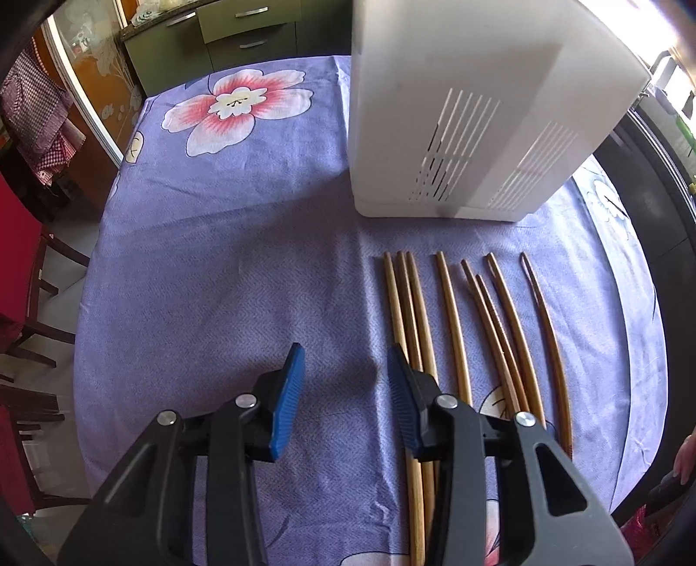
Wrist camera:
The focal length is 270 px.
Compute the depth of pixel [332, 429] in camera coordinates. 121mm
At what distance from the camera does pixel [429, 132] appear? 96mm
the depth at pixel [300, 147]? 186mm
